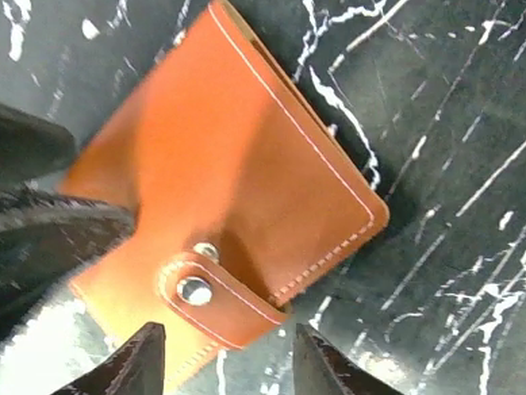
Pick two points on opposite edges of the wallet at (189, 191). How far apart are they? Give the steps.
Real size ≈ 7.9 cm
Edge pixels: (116, 113), (290, 298)
Size in the image = √((290 - 116)² + (298 - 113)²) = 254 px
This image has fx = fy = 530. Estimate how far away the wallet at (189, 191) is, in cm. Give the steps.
Depth = focal length × real size / size in the image = 530 × 7.9 / 254 = 16.5 cm
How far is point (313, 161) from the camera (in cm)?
13.9
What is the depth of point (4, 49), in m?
0.19
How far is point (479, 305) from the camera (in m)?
0.15
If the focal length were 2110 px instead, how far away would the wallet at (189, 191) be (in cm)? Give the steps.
Depth = focal length × real size / size in the image = 2110 × 7.9 / 254 = 65.6 cm
